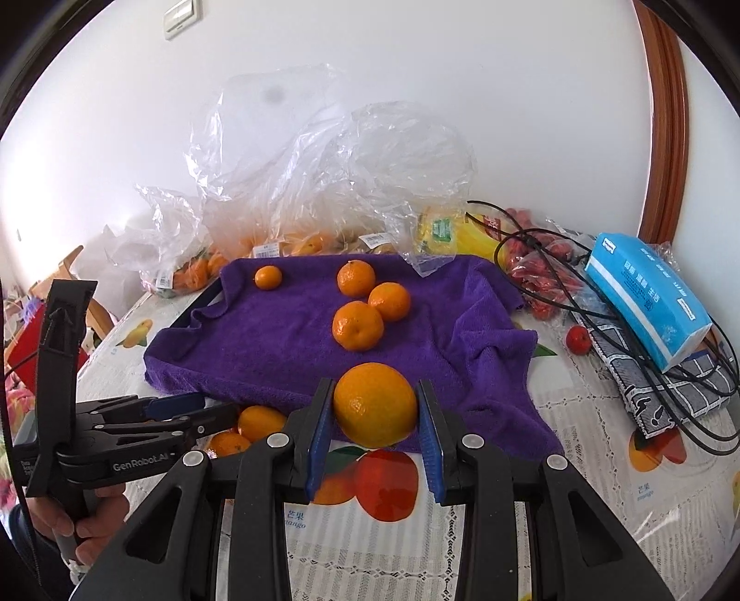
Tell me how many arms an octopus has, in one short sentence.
An octopus has eight arms.
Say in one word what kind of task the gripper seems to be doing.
Picking
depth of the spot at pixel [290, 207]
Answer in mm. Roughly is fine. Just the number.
318
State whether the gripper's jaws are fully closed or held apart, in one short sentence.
The gripper's jaws are held apart, partly open around an object.
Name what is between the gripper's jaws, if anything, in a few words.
A round orange fruit.
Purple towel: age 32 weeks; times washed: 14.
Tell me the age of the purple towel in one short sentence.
The purple towel is 32 weeks old.
